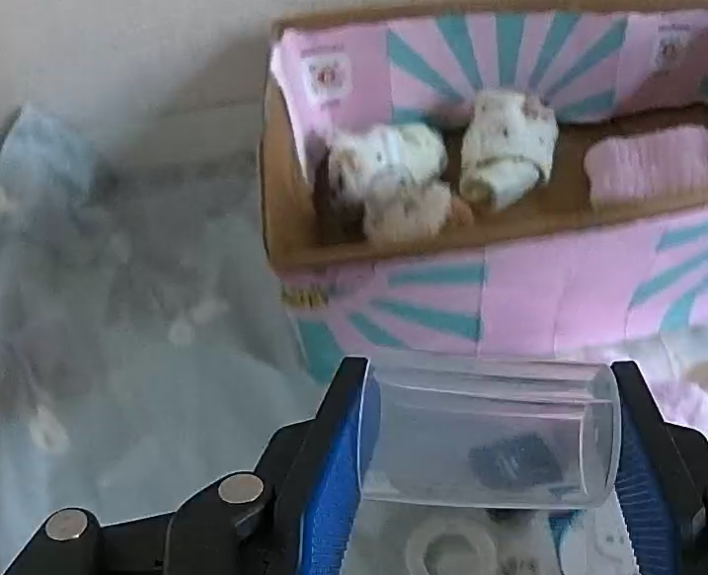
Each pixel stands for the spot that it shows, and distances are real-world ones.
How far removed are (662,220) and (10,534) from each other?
33.3 centimetres

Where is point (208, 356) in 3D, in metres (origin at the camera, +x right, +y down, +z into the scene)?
(-0.081, 0.038, 0.331)

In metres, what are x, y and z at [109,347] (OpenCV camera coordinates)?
(-0.145, 0.036, 0.336)

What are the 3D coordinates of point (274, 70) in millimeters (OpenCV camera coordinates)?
(-45, -110, 299)

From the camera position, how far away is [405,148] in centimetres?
34.3

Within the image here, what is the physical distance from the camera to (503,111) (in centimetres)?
33.5

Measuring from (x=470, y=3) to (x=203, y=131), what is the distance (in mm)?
192

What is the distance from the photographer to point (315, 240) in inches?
12.92

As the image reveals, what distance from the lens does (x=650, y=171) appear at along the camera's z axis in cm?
31.6

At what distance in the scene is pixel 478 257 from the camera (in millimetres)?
234

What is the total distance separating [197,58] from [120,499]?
0.253m

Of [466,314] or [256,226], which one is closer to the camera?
[466,314]

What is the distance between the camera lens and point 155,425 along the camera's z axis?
1.018ft

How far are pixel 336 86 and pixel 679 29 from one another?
222 millimetres

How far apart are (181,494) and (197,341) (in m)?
0.087

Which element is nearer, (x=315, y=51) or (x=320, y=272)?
(x=320, y=272)

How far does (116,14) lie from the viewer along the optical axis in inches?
12.50

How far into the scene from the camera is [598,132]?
1.222 feet

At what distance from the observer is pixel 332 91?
349 millimetres

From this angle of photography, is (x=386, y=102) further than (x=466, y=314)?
Yes

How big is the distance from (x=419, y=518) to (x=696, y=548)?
0.217 metres
